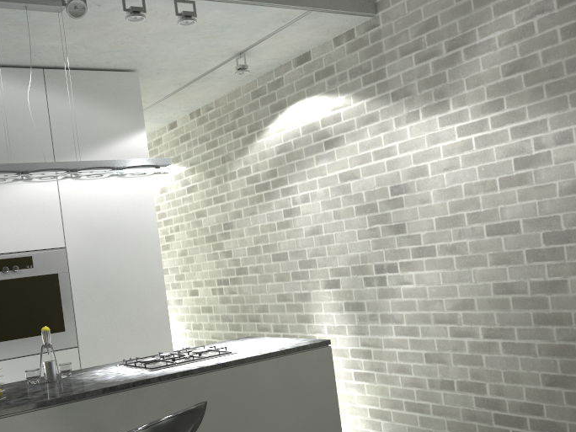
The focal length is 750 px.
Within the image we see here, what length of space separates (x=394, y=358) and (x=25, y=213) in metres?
2.72

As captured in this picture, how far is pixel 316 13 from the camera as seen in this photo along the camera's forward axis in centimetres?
489

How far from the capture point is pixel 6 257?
5038 millimetres

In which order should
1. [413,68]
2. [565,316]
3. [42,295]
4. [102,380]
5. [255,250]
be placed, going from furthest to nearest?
[255,250] > [42,295] > [413,68] > [565,316] > [102,380]

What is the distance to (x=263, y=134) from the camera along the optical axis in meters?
6.39

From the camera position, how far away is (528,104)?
13.4ft

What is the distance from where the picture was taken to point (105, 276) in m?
5.39

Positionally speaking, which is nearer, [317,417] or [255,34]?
[317,417]

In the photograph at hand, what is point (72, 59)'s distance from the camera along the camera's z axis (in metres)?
5.26

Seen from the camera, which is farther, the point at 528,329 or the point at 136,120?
the point at 136,120

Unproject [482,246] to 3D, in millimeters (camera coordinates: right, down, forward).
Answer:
(1160, 181, 4425)

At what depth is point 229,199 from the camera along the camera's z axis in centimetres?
697

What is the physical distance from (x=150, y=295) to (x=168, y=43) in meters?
1.82

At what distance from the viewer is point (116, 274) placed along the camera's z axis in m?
5.44

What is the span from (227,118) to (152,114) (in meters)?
0.92

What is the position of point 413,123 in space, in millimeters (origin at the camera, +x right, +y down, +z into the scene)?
(816, -599, 4840)

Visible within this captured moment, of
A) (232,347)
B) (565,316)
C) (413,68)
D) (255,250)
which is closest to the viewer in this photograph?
(565,316)

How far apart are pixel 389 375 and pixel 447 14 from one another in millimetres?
2455

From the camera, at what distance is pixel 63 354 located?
517 cm

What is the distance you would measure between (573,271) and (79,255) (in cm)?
329

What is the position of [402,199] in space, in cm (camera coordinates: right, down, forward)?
(76, -11, 499)

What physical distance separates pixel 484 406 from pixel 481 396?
2.5 inches

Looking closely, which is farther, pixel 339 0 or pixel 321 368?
pixel 339 0
